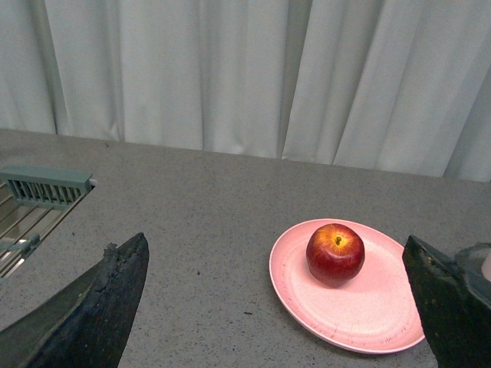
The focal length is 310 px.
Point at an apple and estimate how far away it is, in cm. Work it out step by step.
Pixel: (334, 252)
Edge pixels: (313, 233), (355, 275)
Apparent size = √((355 - 313)² + (275 - 233)²) = 59 px
Physical size ≈ 7.7 cm
Distance = focal length · physical size / apparent size = 310 · 7.7 / 59 = 40.5 cm
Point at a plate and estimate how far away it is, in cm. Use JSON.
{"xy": [369, 316], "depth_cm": 39.9}
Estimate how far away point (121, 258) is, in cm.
8.3
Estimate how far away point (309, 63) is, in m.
0.62
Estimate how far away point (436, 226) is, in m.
0.58
